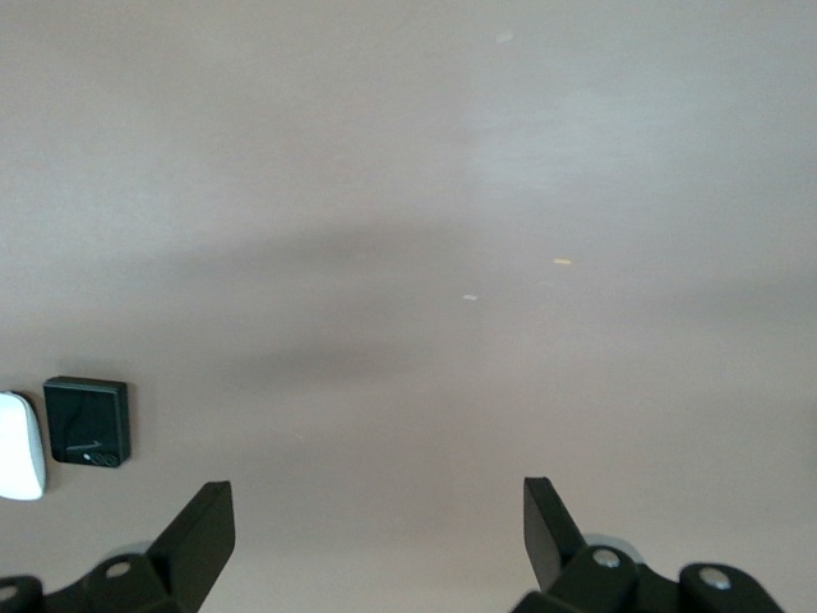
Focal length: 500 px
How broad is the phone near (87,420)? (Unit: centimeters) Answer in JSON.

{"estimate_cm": 8.1}

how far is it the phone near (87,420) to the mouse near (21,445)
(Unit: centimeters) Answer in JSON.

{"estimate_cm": 7.9}

